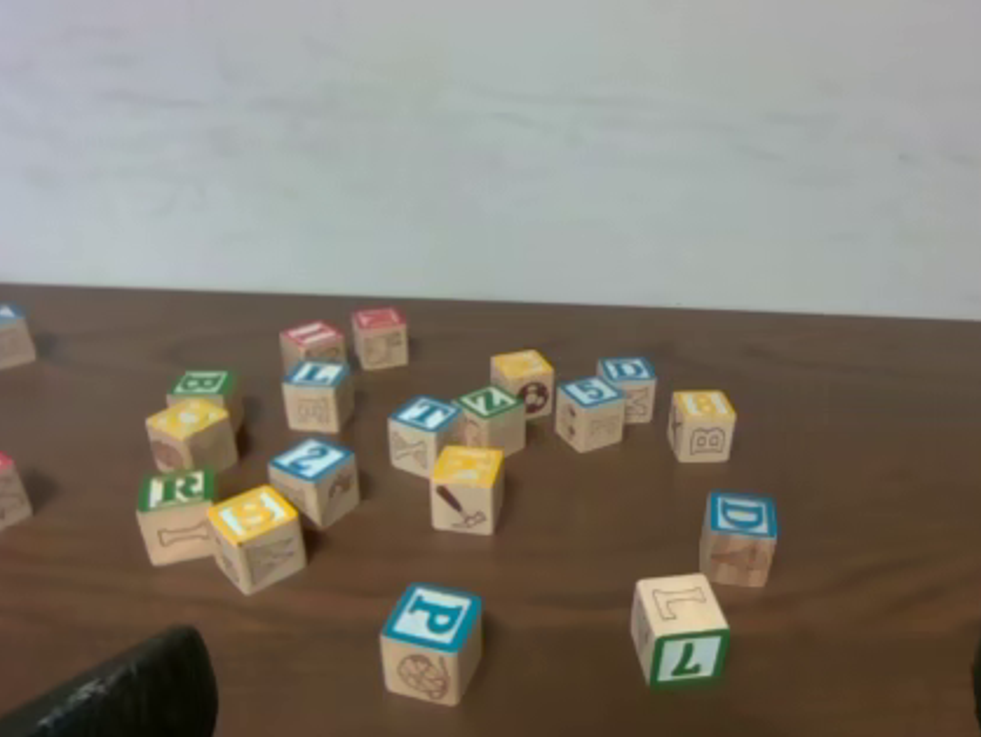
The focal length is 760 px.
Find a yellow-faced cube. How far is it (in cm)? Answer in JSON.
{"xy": [470, 468], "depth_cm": 36.3}
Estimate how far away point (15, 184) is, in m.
0.552
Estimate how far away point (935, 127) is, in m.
0.576
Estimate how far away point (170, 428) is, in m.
0.377
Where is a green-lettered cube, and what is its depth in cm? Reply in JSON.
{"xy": [679, 630], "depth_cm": 28.5}
